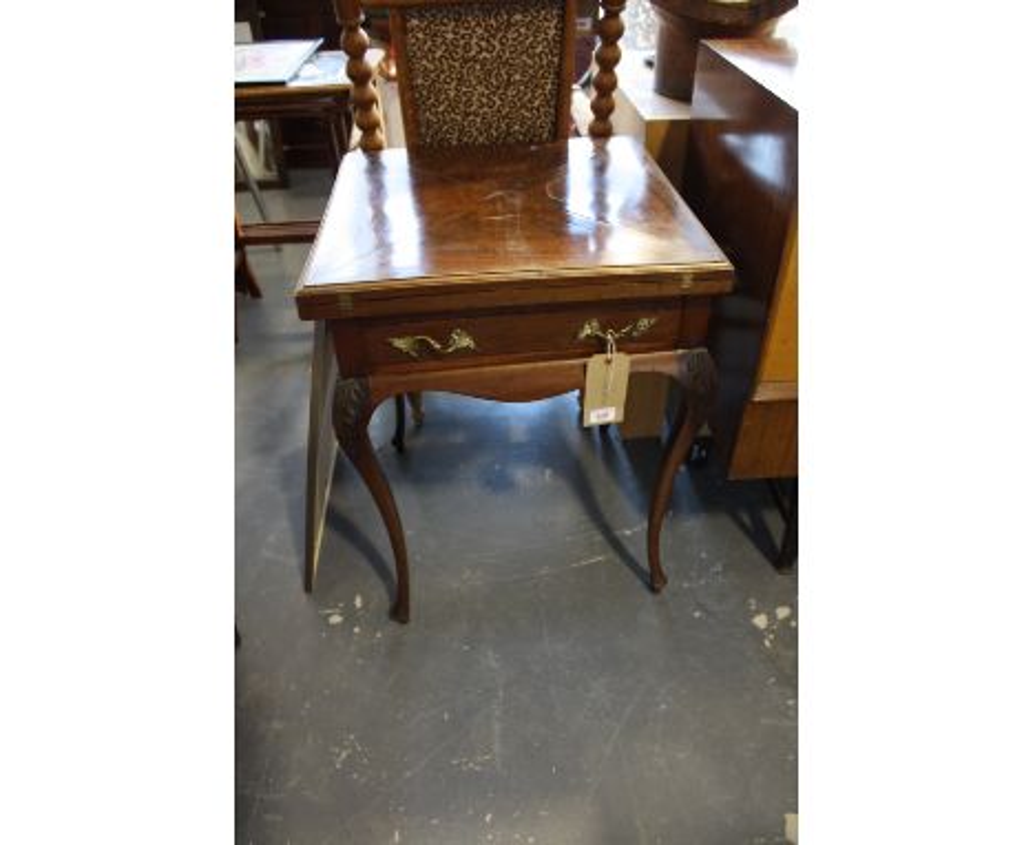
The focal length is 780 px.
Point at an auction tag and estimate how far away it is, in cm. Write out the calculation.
Position in the image: (604, 390)
Edge pixels: (598, 423), (615, 352)
Size in the image = sqrt((615 - 598)^2 + (423 - 352)^2) = 73 px
Real size: about 10.2 cm
Depth = focal length * real size / size in the image = 780 * 10.2 / 73 = 109.0 cm
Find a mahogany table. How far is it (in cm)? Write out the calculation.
Position in the image: (500, 297)
Edge pixels: (315, 350), (708, 235)
Size in the image = sqrt((708 - 315)^2 + (350 - 235)^2) = 409 px
Real size: about 55.7 cm
Depth = focal length * real size / size in the image = 780 * 55.7 / 409 = 106.2 cm
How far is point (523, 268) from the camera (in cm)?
97.7
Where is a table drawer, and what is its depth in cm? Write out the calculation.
Position in the image: (509, 335)
Edge pixels: (346, 348), (682, 321)
Size in the image = sqrt((682 - 346)^2 + (348 - 321)^2) = 337 px
Real size: about 45.4 cm
Depth = focal length * real size / size in the image = 780 * 45.4 / 337 = 105.1 cm
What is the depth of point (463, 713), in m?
1.257
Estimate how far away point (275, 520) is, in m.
1.591
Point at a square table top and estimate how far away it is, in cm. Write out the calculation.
Position in the image: (505, 222)
Edge pixels: (319, 231), (695, 217)
Size in the image = sqrt((695 - 319)^2 + (231 - 217)^2) = 376 px
Real size: about 52.3 cm
Depth = focal length * real size / size in the image = 780 * 52.3 / 376 = 108.5 cm
